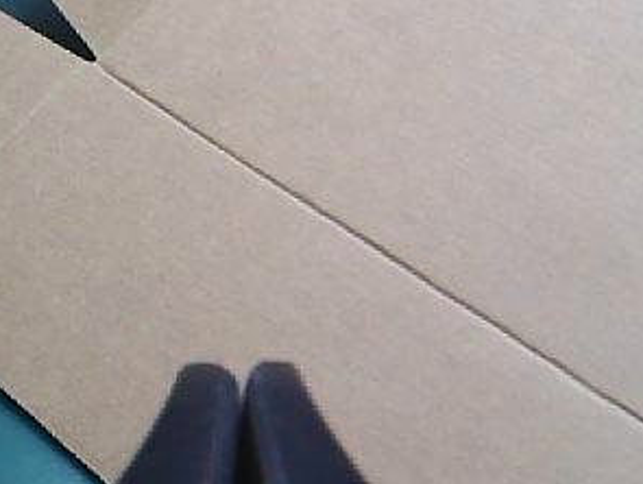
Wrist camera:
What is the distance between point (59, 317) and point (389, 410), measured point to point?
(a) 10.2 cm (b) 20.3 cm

a

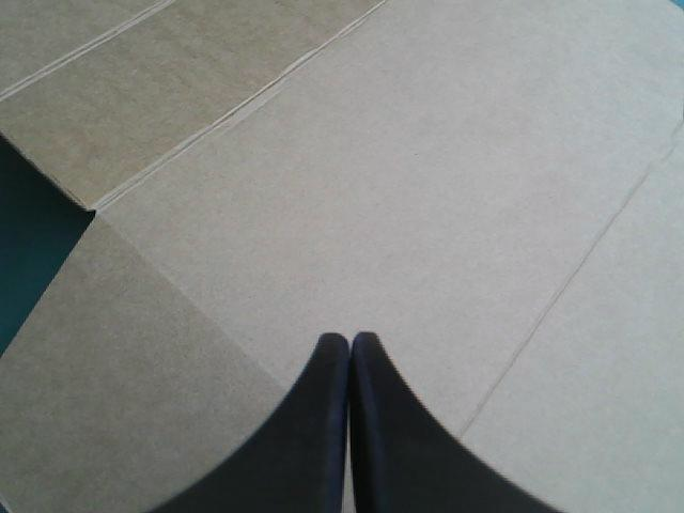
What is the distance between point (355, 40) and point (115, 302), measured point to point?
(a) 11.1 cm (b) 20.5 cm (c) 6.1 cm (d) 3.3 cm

b

